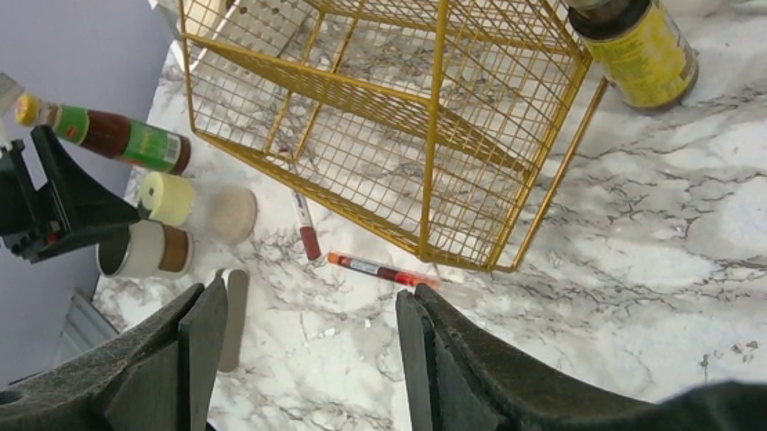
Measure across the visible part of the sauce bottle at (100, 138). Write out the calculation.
Real span ≈ 4.6 cm
Opposite edges: (96, 153), (108, 113)
Apparent span = √((108 − 96)² + (153 − 113)²) = 42 px
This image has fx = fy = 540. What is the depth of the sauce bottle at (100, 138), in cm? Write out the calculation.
Depth = focal length × real span / apparent span = 540 × 4.6 / 42 = 59.1 cm
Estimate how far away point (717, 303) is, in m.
0.291
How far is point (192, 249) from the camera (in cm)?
63.3
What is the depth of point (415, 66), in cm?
46.0
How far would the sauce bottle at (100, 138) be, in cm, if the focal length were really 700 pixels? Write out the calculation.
Depth = focal length × real span / apparent span = 700 × 4.6 / 42 = 76.7 cm
